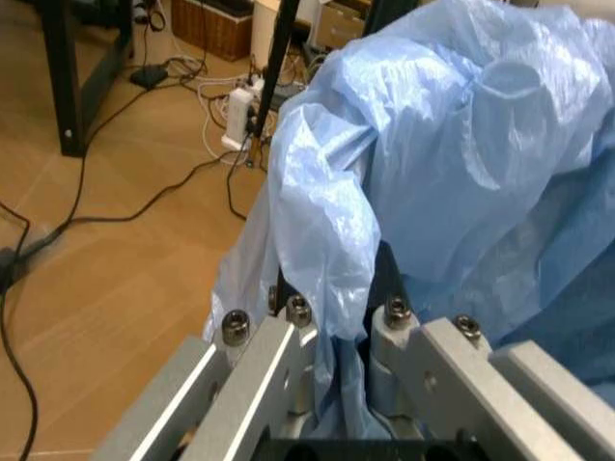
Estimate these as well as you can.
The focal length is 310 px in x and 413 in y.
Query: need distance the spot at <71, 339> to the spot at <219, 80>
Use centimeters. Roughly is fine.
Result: 121
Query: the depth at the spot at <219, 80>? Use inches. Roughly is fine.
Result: 62
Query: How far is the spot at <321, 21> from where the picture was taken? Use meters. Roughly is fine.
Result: 2.01
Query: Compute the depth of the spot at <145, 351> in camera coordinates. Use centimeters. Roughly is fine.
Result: 63
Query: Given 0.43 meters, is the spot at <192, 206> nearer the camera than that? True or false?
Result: false
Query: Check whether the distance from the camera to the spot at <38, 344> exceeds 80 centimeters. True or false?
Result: false
